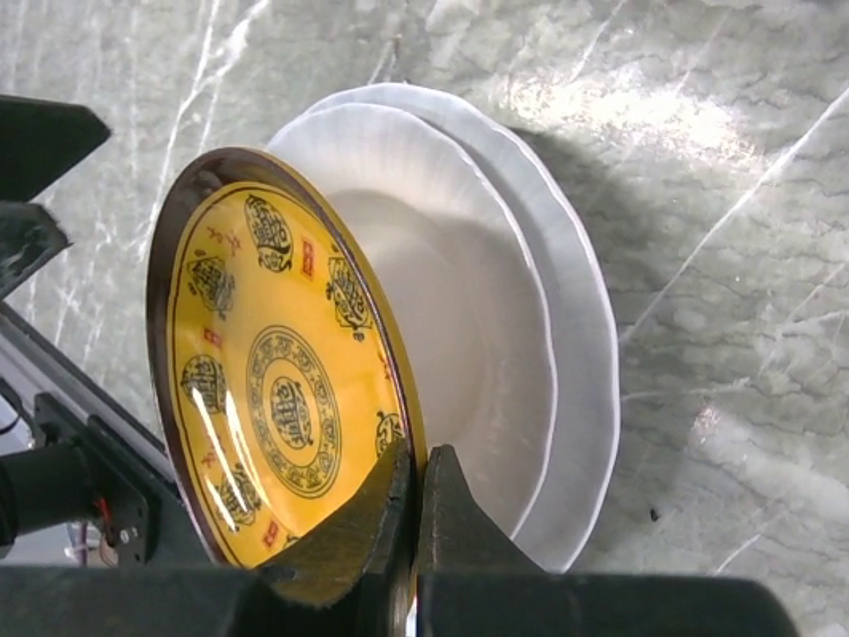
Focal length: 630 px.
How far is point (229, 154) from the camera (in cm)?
16.8
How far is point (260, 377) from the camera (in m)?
0.206
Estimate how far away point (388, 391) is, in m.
0.158
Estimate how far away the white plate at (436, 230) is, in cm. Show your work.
Physical size ≈ 14.1 cm
Opposite edges: (348, 104), (545, 466)
Size in the image = √((545 - 348)² + (466 - 104)²) = 412 px
Depth = focal length · physical size / size in the image = 630 · 14.1 / 412 = 21.6 cm
